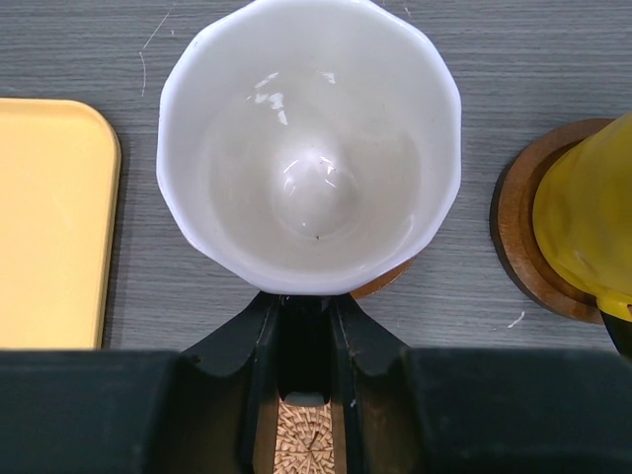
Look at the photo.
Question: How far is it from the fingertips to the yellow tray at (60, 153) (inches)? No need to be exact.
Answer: It measures 7 in.

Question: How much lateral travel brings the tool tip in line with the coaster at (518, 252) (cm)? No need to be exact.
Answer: Should be 11 cm right.

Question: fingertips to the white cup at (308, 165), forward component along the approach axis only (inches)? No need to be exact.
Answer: Approx. 1 in.

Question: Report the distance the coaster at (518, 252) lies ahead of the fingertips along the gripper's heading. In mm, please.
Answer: Around 43 mm to go.

